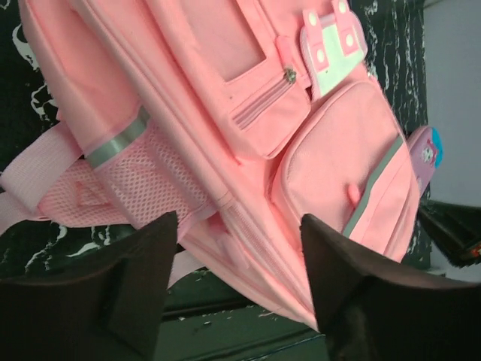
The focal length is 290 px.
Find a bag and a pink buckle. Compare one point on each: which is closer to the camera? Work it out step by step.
Bag: pixel (237, 116), depth ≈ 19.4 cm
Pink buckle: pixel (313, 26), depth ≈ 26.8 cm
Comparison: 19.4 < 26.8
Closer to the camera: bag
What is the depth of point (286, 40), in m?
0.245
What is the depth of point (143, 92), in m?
0.165
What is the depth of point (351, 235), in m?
0.253
